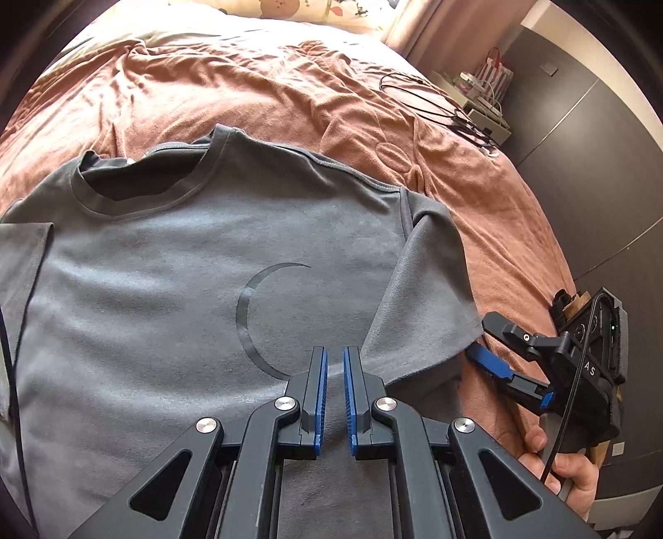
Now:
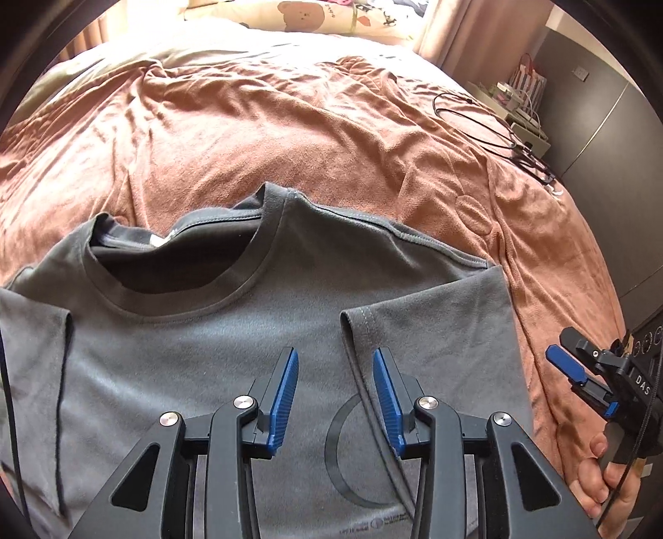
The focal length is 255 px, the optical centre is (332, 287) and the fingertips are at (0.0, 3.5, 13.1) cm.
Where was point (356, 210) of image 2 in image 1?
[285, 145]
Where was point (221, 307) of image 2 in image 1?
[171, 206]
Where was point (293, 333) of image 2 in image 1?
[223, 222]
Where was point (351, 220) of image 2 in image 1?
[276, 147]
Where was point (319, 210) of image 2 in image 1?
[252, 140]
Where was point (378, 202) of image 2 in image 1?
[304, 142]
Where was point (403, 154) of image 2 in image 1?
[331, 109]
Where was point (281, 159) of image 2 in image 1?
[232, 111]
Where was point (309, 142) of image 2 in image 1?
[256, 100]
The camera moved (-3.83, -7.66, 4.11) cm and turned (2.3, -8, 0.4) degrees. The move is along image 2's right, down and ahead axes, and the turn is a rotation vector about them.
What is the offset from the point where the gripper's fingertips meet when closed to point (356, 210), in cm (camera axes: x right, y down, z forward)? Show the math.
In image 1: (285, 145)
Lens distortion: too large to triangulate
Estimated depth ≈ 20.1 cm
Right of the camera ≈ 1.9 cm
Down from the camera ≈ -6.3 cm
Offset = (right, down, depth) - fingertips = (1.9, -6.3, 20.1) - (0.0, 3.5, 13.1) = (1.9, -9.8, 7.0) cm
Is that point where the fingertips would close? no
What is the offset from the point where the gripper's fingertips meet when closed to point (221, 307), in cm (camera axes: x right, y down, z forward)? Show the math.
In image 1: (171, 206)
Lens distortion: too large to triangulate
Estimated depth ≈ 16.5 cm
Right of the camera ≈ -7.8 cm
Down from the camera ≈ 1.4 cm
Offset = (right, down, depth) - fingertips = (-7.8, 1.4, 16.5) - (0.0, 3.5, 13.1) = (-7.8, -2.1, 3.4) cm
Is that point where the fingertips would close? no
